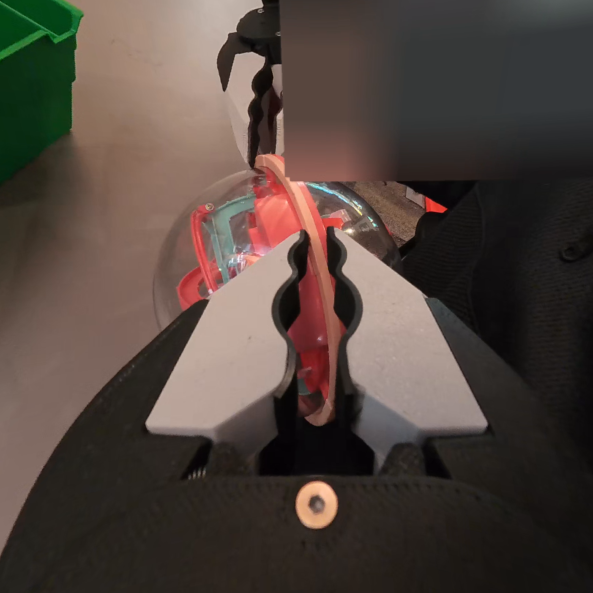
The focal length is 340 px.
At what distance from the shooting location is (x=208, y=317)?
0.299 feet

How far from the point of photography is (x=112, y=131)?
0.314 meters

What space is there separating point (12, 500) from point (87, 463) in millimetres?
201

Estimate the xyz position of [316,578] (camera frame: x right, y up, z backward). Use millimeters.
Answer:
(3, -35, -46)

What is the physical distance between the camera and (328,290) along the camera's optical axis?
5.05 inches

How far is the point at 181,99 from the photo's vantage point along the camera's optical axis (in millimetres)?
363

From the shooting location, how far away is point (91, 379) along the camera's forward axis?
0.784ft

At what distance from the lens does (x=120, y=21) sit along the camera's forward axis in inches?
14.59

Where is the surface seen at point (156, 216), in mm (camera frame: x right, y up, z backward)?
(-120, 72, -300)

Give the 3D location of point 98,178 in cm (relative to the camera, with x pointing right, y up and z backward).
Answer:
(-16.5, 10.2, -29.2)

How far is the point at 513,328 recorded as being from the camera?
16.3 centimetres

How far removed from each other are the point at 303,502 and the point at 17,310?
0.852 ft

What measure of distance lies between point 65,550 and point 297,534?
3.3cm

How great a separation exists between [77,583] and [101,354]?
0.226m

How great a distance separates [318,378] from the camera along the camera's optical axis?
5.62 inches

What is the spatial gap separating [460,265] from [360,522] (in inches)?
7.61

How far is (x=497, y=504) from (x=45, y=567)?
6.4 cm

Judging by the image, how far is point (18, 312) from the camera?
0.780 feet
